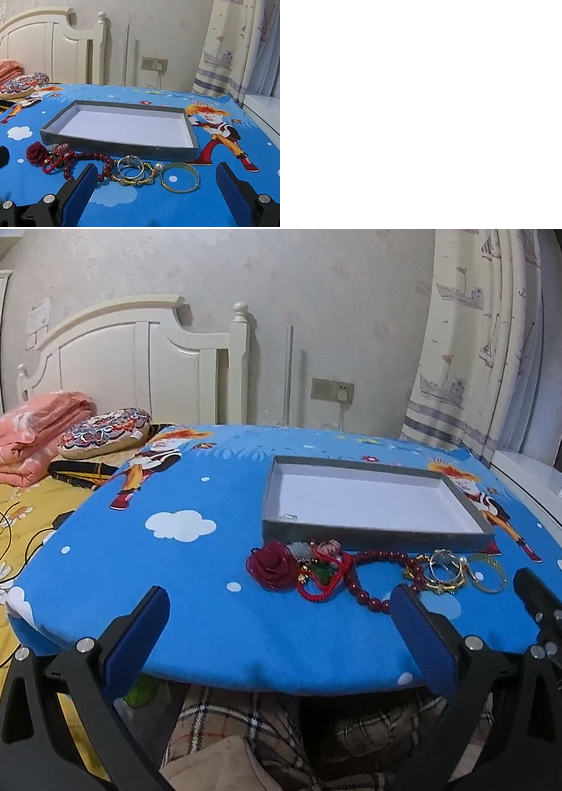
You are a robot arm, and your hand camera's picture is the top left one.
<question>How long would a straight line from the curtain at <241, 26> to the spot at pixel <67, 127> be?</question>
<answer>Around 80 cm, point to point.</answer>
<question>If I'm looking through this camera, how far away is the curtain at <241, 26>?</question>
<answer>It's roughly 58 cm from the lens.</answer>
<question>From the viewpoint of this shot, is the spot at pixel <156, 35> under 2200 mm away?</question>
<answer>Yep.</answer>
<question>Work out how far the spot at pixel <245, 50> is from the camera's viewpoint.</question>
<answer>Approximately 49 cm.</answer>
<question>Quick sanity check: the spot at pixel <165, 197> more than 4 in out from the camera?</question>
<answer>Yep.</answer>
